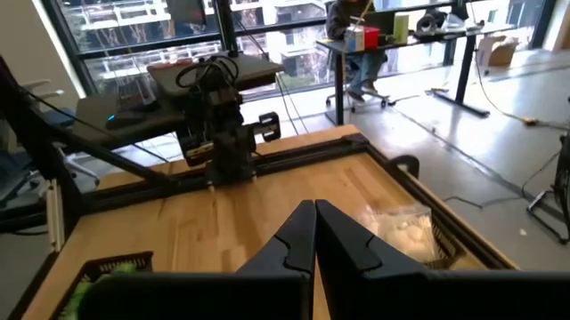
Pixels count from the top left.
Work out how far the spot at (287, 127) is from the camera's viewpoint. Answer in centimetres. 306.1 cm.
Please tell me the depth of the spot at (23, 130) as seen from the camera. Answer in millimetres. 559 mm.
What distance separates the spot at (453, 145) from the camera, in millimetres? 2414 mm.
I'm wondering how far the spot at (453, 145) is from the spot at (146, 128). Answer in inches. 92.4 in.
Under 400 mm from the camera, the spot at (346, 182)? No.
